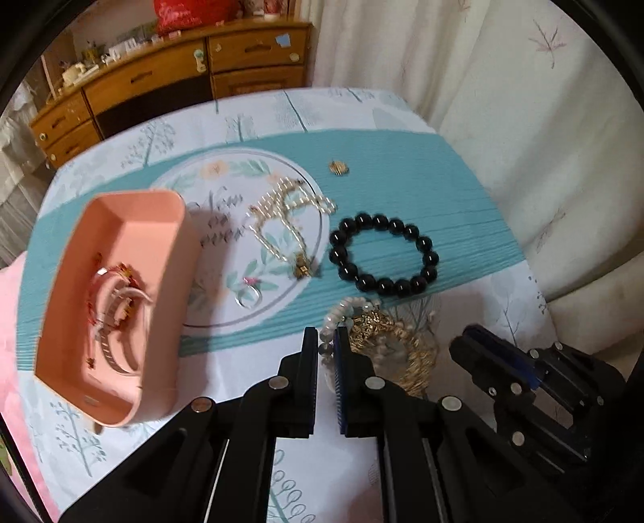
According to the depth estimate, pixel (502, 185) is 0.25 m from the camera.
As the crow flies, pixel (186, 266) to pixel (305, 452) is 0.16 m.
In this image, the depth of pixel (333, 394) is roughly 0.16 m.
